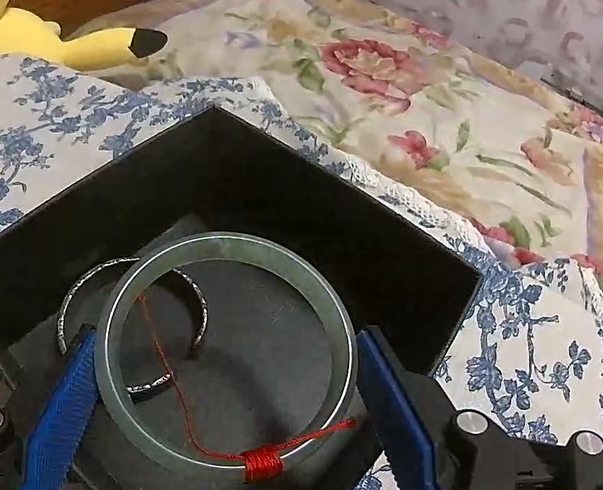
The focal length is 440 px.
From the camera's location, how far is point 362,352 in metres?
0.11

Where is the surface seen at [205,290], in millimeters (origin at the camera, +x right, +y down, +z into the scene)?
(-41, 20, 185)

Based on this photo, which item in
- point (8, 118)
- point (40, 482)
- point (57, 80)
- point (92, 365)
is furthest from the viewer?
point (57, 80)

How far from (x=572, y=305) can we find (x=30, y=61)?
42.0cm

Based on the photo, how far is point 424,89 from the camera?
2.985 feet

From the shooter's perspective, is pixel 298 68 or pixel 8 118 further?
pixel 298 68

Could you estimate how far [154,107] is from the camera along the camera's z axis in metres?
0.26

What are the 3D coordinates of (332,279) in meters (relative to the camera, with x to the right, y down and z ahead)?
(0.013, 0.014, 0.183)

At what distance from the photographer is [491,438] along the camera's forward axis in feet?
0.24

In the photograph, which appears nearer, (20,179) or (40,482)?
(40,482)

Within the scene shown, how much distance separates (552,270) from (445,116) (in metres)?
0.46

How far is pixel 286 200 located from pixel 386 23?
44.77 inches

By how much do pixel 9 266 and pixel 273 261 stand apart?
0.09 m

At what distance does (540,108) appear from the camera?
976 millimetres

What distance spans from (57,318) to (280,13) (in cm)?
104.8

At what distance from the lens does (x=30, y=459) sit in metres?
0.06

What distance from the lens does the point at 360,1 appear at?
1.14 metres

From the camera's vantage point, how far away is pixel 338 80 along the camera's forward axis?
2.815 feet

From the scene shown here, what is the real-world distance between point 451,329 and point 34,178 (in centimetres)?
21.9

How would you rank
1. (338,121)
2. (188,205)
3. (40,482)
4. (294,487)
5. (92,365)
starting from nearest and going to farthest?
1. (40,482)
2. (92,365)
3. (294,487)
4. (188,205)
5. (338,121)

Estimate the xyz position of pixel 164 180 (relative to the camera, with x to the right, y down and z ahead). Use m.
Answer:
(-0.056, -0.027, 0.174)

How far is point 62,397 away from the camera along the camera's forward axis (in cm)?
7.8

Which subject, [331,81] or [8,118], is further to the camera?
[331,81]
